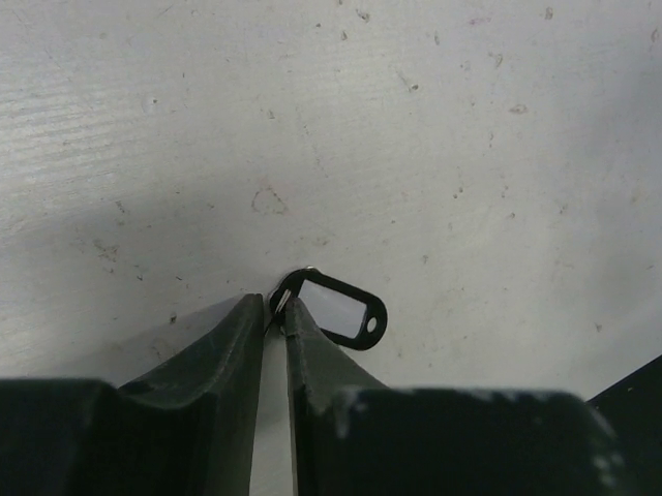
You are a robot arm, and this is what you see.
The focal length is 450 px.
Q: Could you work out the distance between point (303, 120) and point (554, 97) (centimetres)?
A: About 13 cm, straight-line.
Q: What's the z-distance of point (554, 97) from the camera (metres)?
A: Depth: 0.21 m.
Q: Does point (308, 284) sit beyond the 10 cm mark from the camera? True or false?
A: True.
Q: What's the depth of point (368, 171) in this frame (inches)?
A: Depth: 7 in.
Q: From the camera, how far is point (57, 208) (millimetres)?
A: Looks like 118 mm.
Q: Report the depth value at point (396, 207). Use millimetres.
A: About 174 mm from the camera.
